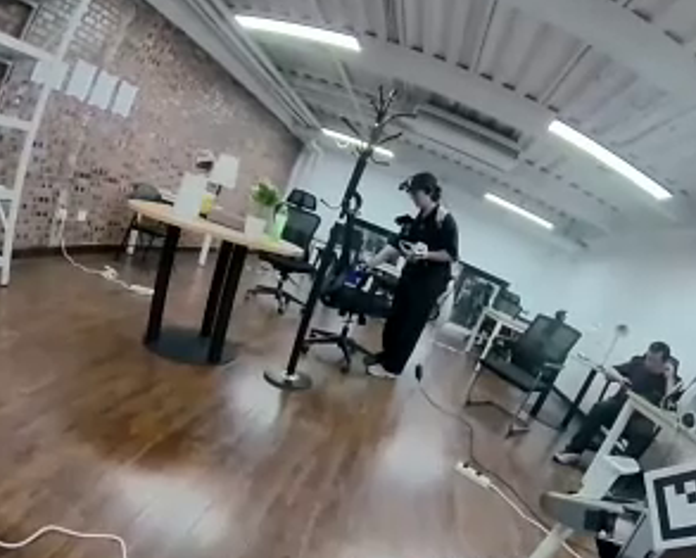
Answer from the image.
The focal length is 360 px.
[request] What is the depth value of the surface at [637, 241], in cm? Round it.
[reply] Close to 400 cm.
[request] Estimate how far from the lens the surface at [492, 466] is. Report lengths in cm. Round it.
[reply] Close to 179 cm.
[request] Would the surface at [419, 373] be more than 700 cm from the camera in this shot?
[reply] nope
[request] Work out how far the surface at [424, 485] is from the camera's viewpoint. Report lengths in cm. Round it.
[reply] The camera is 146 cm from the surface at [424, 485].
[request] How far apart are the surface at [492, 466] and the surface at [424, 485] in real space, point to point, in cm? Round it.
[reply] It's about 62 cm.
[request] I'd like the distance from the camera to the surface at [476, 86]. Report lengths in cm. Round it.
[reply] Close to 364 cm.
